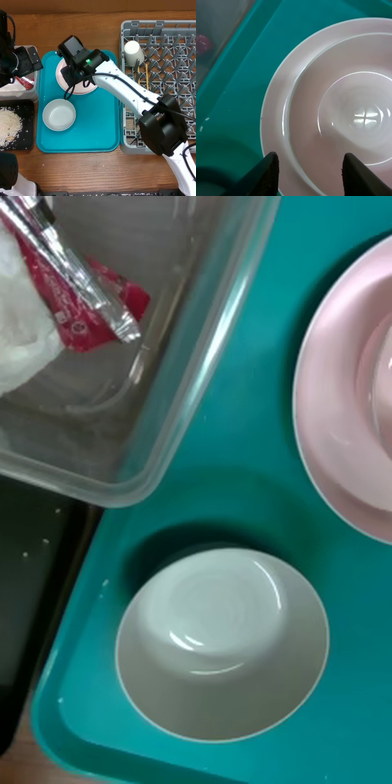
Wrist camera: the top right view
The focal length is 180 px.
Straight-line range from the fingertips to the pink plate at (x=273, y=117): 8.0 centimetres.
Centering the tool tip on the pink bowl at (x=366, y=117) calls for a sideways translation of 5.2 centimetres to the right.
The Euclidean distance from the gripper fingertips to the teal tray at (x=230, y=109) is 12.6 centimetres.
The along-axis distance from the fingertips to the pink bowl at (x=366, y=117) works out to 7.1 centimetres.
